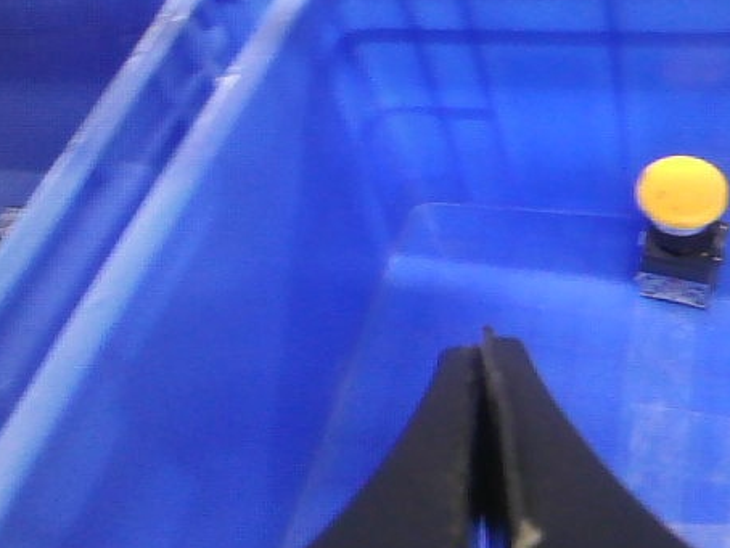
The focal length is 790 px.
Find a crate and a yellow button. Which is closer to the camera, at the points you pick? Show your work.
Crate: at (410, 166), depth ≈ 42.2 cm
Yellow button: at (682, 190), depth ≈ 32.6 cm
Comparison: 32.6 < 42.2
Closer: yellow button
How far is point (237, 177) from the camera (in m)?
0.296
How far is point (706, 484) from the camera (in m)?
0.320
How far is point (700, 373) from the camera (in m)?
0.351
